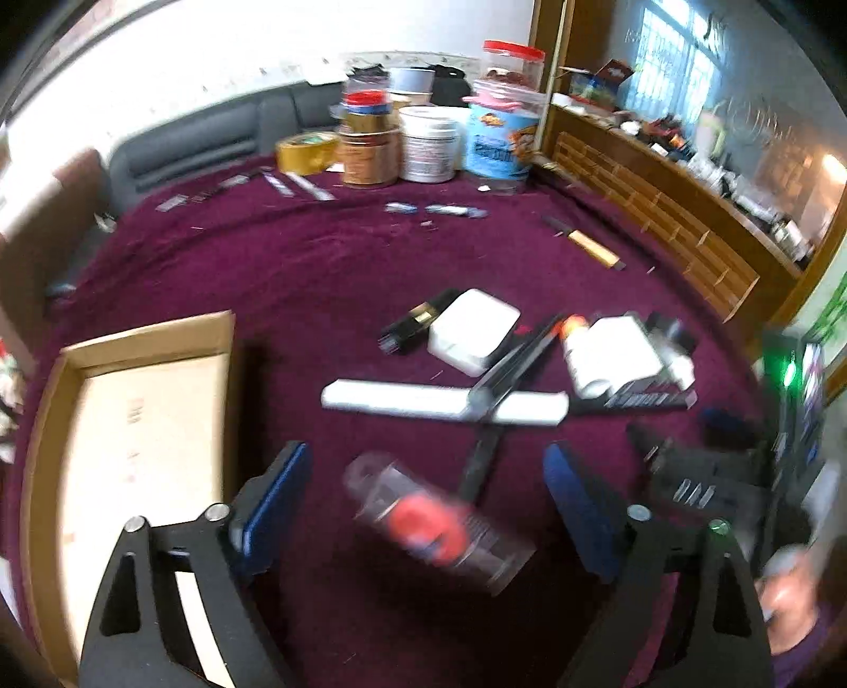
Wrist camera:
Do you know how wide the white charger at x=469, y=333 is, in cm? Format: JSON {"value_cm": 4.6}
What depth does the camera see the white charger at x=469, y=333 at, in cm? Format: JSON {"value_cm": 21.5}
